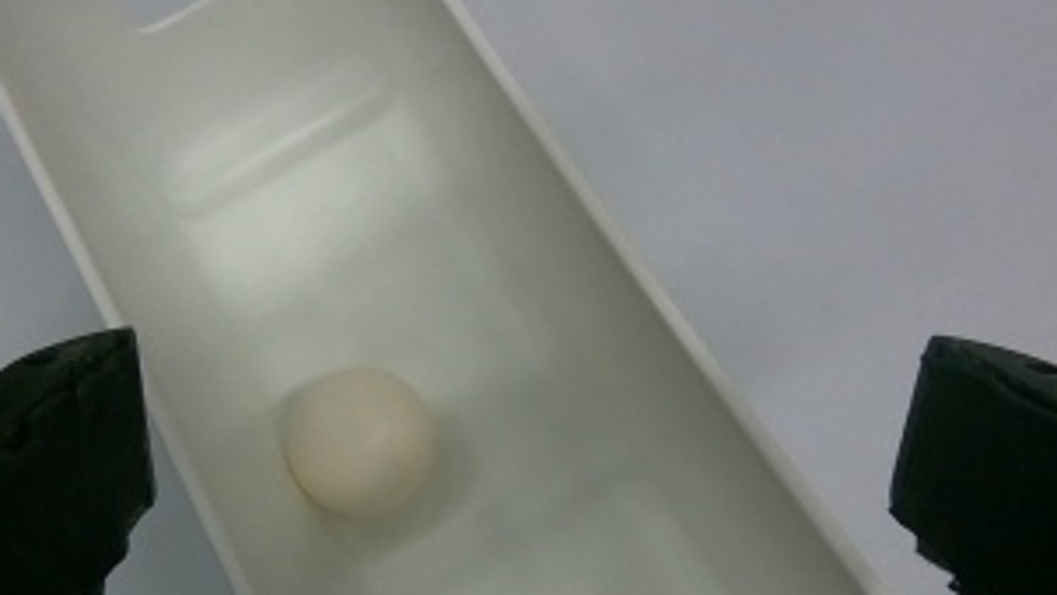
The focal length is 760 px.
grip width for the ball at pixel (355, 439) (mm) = 44
